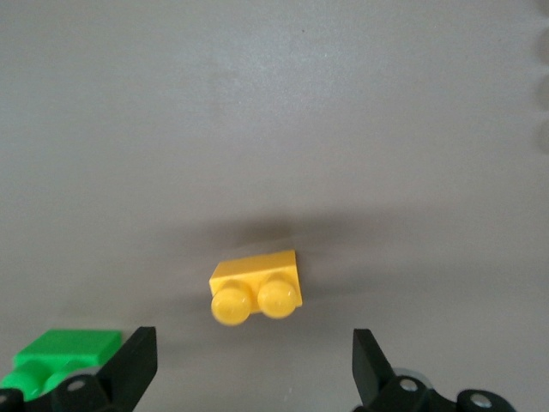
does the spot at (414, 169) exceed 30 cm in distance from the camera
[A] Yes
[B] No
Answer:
[B] No
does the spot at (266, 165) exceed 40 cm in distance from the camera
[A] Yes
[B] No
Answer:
[B] No
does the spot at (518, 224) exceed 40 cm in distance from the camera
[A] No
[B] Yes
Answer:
[A] No
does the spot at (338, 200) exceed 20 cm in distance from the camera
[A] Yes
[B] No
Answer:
[A] Yes
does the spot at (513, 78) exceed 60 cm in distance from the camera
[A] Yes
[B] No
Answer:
[B] No
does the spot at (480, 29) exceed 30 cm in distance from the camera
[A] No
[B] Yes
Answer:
[A] No
